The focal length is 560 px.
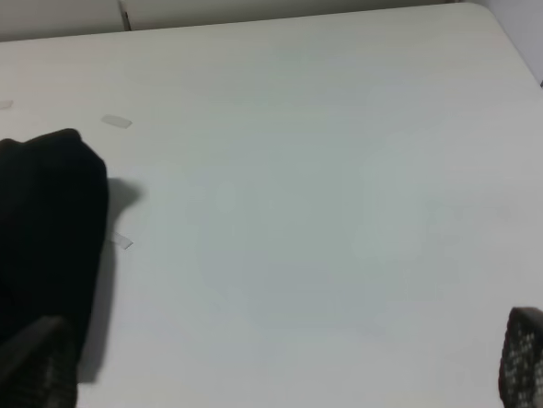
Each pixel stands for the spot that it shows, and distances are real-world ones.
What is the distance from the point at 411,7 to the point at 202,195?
38.4 cm

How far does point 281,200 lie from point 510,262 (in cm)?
19.1

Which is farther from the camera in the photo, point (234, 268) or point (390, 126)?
point (390, 126)

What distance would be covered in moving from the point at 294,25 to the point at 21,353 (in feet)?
2.08

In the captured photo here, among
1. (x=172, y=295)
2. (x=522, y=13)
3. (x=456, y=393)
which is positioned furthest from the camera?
(x=522, y=13)

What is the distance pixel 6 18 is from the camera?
2.220 feet

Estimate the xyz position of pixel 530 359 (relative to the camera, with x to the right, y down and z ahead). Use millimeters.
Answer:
(48, 29, 105)

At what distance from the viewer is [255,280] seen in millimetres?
438

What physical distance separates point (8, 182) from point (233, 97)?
0.24m

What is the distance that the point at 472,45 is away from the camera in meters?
0.64

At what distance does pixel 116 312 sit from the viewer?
421 mm

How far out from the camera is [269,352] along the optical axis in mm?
397

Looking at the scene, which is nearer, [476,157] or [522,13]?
[476,157]

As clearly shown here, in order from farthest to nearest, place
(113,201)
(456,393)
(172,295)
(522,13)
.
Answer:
(522,13) > (113,201) > (172,295) > (456,393)

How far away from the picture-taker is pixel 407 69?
0.61 meters

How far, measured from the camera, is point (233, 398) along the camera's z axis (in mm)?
377

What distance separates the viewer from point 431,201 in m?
0.49

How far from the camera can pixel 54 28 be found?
0.69 m

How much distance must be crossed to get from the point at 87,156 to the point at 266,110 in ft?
0.63

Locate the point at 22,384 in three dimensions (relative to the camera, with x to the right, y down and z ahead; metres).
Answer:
(-0.041, 0.029, 0.092)

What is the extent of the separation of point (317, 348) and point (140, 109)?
31.7 cm

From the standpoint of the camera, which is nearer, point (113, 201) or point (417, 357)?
point (417, 357)

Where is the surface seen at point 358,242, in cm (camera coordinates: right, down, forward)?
(7.1, 3.2, 46.0)
